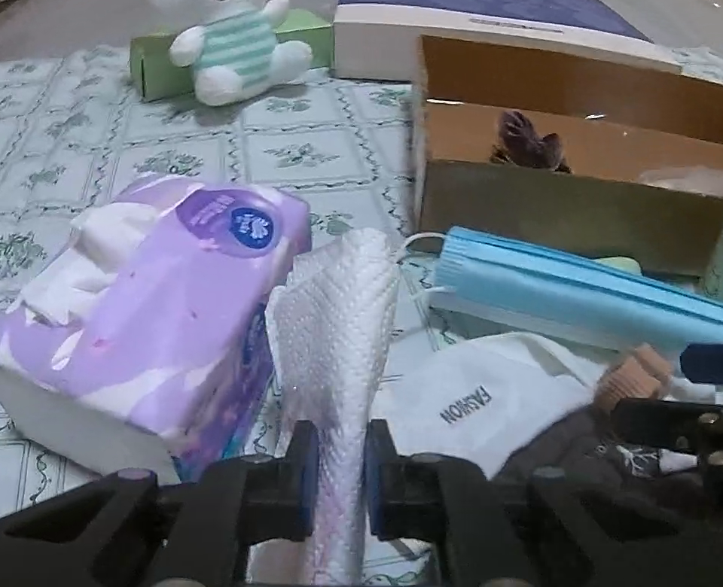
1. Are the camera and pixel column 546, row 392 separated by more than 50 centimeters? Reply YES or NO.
NO.
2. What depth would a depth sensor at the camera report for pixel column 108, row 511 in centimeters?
8 centimeters.
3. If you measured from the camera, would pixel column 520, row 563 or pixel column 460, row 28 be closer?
Pixel column 520, row 563.
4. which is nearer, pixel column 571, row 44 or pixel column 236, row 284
Pixel column 236, row 284.
